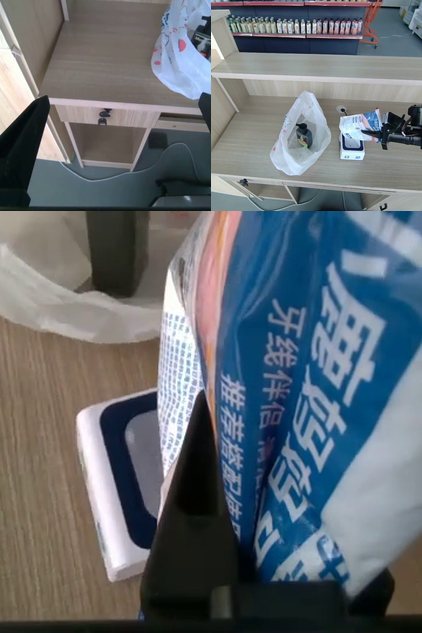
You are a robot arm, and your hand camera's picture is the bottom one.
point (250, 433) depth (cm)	6.4
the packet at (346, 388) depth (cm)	4.8
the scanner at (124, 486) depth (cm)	20.0
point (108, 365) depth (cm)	29.8
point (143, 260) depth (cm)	32.6
